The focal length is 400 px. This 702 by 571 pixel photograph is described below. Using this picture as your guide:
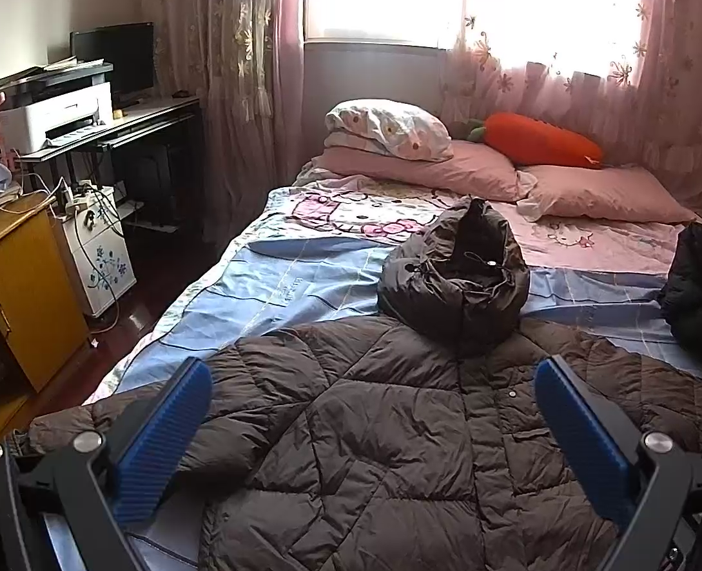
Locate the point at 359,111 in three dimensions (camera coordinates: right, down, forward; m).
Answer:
(0.026, -0.626, 1.335)

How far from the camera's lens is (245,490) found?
1.416ft

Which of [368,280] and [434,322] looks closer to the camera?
[434,322]

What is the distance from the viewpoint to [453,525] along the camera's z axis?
40.4cm

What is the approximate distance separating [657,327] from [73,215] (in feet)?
6.104

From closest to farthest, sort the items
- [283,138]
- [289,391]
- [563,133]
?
[289,391] < [563,133] < [283,138]

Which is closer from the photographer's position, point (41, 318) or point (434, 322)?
point (434, 322)

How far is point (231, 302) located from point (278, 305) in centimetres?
10.2

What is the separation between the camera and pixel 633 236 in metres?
1.079

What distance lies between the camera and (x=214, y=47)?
149.5cm

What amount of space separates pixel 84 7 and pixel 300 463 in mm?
2042

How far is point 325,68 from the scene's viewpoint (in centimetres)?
160.4

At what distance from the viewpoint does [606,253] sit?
985mm

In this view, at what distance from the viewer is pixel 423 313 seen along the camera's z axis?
0.675 m

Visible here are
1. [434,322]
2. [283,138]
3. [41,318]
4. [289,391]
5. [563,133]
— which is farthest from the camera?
[283,138]

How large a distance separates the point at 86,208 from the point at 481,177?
148.9cm

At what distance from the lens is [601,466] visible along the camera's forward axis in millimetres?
76

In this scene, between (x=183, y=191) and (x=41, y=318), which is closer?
(x=41, y=318)

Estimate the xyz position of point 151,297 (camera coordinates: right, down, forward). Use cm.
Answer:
(-90.6, 7.2, 164.6)

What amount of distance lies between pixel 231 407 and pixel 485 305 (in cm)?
42.9

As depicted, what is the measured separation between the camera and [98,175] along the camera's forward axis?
54.02 inches

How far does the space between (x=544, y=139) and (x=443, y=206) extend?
0.600 m

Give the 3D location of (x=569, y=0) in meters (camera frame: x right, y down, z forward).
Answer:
(0.880, -1.134, 1.113)
